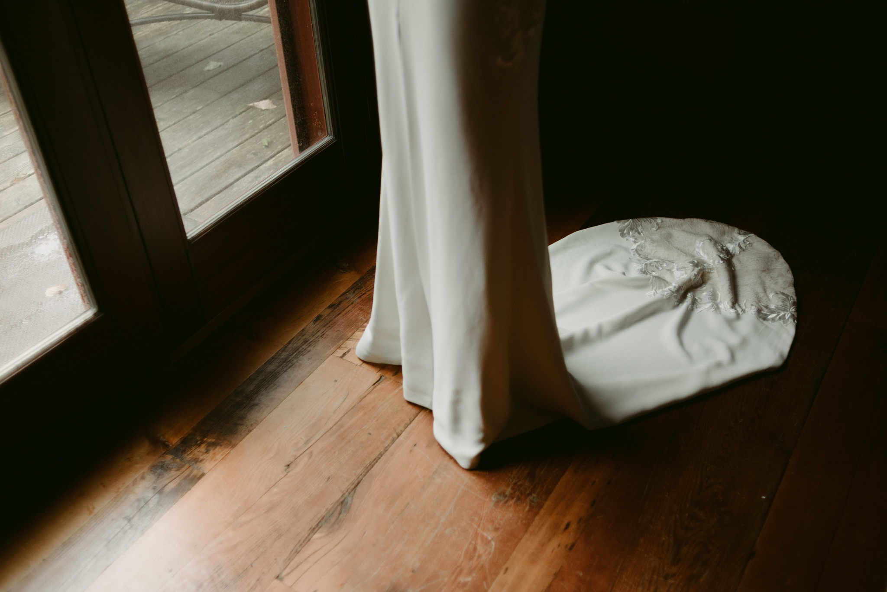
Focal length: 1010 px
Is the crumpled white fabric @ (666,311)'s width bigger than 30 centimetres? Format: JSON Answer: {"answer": true}
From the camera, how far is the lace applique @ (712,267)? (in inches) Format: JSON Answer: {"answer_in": 104.5}
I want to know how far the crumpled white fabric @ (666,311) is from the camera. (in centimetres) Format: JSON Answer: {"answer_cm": 250.8}
